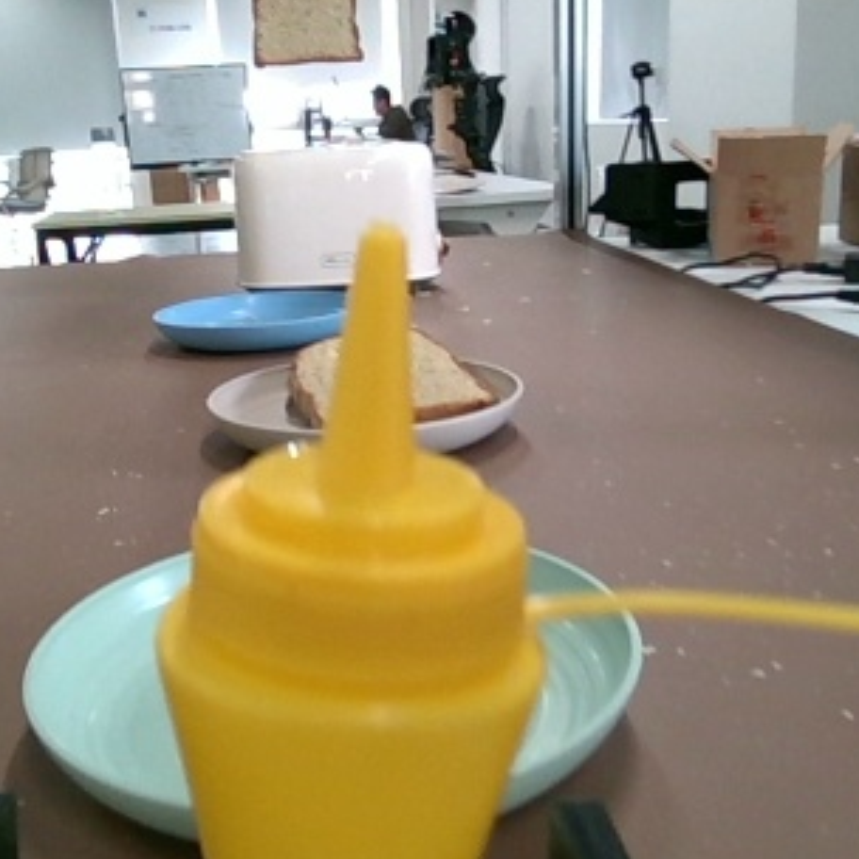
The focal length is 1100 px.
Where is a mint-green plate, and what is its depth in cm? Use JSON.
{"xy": [89, 702], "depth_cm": 35.6}
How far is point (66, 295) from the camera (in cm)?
136.9
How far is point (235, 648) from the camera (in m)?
0.113
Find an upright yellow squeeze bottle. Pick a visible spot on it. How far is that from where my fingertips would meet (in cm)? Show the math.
Where the fingertips would meet: pixel (291, 835), depth ~ 16.4 cm
Upright yellow squeeze bottle: pixel (348, 685), depth ~ 11.1 cm
Forward = object depth - fingertip depth = 11.1 - 16.4 = -5.3 cm
Right of the fingertips ~ 0.9 cm
Down from the fingertips ~ -3.5 cm
Distance = sqrt(forward**2 + right**2 + down**2) = sqrt((-5.3)**2 + 0.9**2 + (-3.5)**2) = 6.4 cm
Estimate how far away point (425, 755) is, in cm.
11.4
